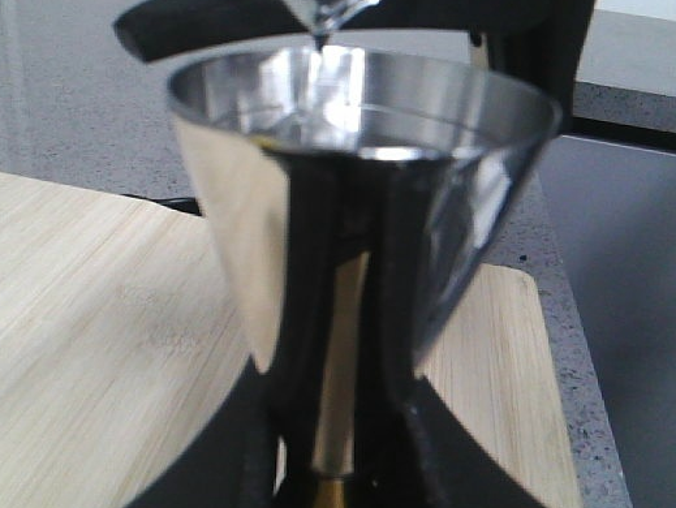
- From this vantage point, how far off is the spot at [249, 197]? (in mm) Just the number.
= 71
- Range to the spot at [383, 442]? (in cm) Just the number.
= 8.5
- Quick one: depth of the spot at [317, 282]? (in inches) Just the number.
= 2.9
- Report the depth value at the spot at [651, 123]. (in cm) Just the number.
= 67.5
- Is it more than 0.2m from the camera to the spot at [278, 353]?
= no
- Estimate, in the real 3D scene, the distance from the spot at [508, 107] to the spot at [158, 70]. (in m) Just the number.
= 0.476
